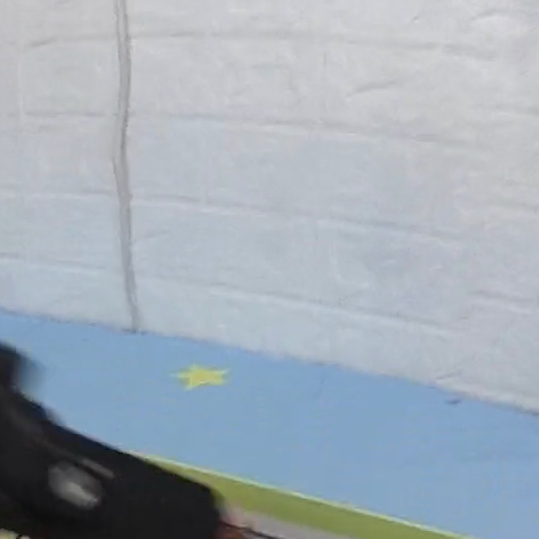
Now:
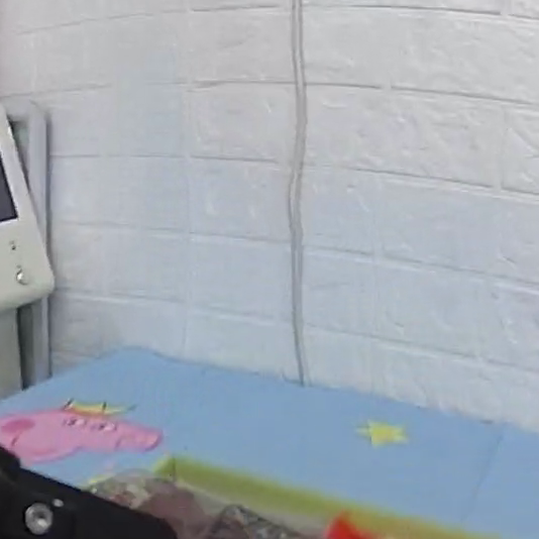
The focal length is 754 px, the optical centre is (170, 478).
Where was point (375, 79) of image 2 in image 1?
[196, 26]
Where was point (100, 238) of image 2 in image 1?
out of view
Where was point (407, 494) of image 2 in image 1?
[207, 435]
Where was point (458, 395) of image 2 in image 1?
[288, 338]
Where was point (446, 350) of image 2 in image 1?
[273, 293]
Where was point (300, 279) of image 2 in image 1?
[130, 228]
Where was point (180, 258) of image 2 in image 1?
[19, 215]
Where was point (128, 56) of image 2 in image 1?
out of view
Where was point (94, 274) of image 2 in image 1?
out of view
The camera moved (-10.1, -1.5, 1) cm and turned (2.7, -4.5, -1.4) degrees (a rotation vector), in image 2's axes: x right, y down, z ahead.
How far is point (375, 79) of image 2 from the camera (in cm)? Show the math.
Match in image 1: (196, 26)
Lens distortion: too large to triangulate
Depth ≈ 56.5 cm
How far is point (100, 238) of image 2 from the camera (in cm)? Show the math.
Match in image 1: out of view, so can't triangulate
Depth ≈ 78.1 cm
